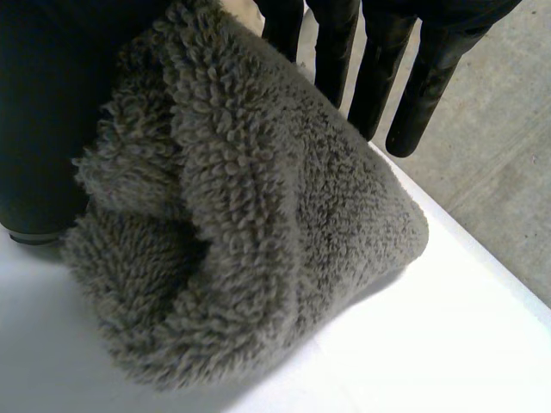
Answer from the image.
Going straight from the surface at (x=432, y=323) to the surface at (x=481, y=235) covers 44.5 cm.
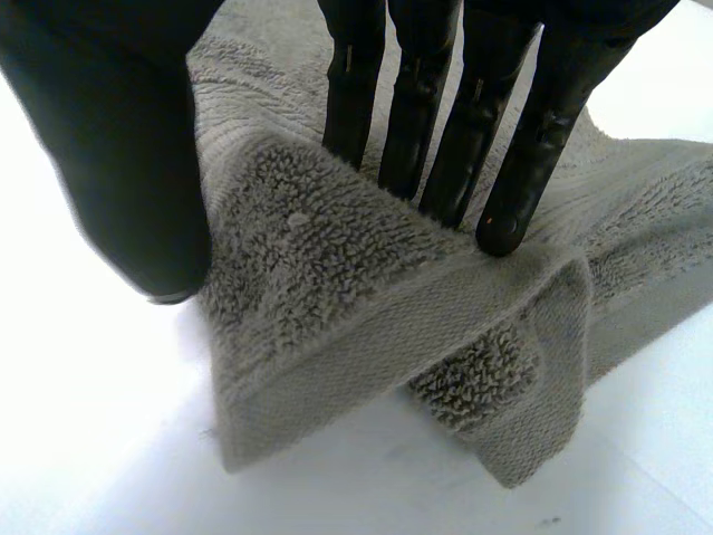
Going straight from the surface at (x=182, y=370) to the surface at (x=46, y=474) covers 3.8 cm.
